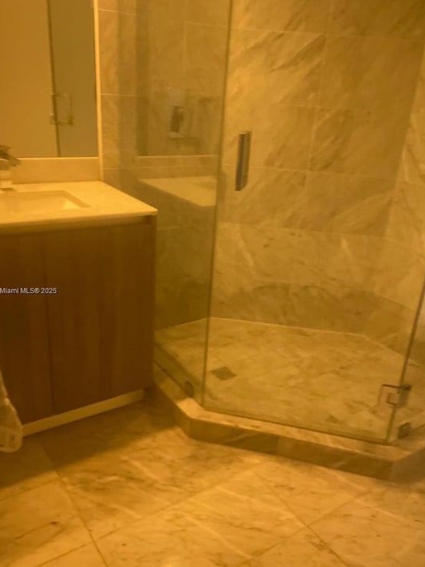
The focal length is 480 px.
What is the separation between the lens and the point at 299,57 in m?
2.23

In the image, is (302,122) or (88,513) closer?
(88,513)

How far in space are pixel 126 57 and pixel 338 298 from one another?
1.57 m

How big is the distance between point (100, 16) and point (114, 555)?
6.22 feet

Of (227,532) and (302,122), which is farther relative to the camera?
(302,122)

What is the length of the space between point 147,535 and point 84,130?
1.55 meters

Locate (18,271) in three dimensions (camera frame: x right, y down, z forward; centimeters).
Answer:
(-61, -4, 151)

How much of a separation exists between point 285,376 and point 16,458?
3.79 feet

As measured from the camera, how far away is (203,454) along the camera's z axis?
177cm

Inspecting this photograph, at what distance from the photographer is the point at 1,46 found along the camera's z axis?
1751mm

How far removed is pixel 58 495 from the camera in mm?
1557

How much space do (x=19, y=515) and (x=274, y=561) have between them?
2.60ft

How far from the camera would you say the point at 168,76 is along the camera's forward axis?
6.96ft

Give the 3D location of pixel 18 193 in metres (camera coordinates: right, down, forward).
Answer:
(-0.75, -0.34, 1.84)

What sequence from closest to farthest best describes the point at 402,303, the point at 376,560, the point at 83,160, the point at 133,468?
the point at 376,560, the point at 133,468, the point at 83,160, the point at 402,303

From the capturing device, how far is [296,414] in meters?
1.88

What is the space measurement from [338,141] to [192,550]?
187 centimetres

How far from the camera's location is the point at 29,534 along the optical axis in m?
1.41

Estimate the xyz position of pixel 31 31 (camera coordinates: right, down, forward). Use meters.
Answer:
(-0.68, -0.94, 1.80)

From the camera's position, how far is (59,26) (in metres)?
1.85

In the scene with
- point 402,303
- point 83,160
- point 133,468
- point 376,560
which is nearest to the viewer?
point 376,560

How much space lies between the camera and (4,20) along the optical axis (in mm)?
1735
